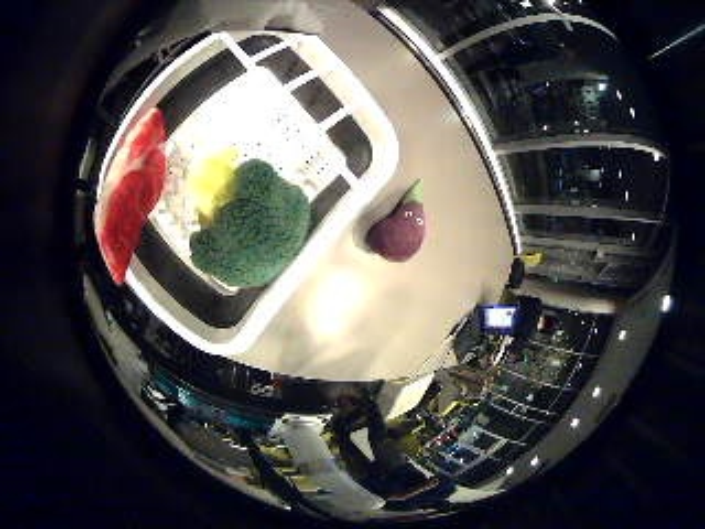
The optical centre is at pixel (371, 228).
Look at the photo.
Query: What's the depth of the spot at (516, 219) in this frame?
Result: 233.2 cm
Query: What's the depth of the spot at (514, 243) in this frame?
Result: 255.7 cm
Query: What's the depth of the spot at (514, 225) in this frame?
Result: 226.0 cm
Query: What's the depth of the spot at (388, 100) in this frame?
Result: 35.4 cm
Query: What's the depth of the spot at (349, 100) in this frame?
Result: 18.3 cm
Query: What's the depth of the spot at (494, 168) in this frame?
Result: 163.5 cm
